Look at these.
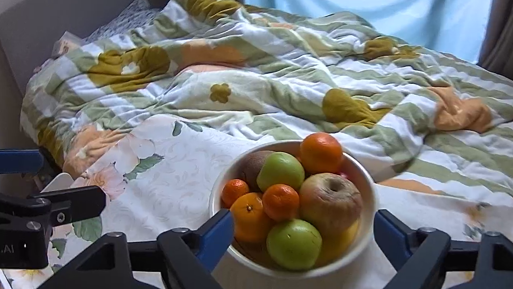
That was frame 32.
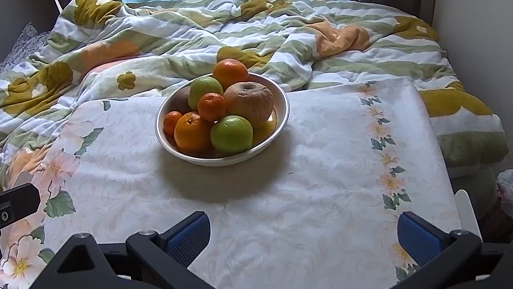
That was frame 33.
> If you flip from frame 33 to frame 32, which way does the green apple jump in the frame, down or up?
Down.
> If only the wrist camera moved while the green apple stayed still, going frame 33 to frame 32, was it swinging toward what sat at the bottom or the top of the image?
The top.
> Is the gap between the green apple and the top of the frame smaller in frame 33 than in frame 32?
Yes.
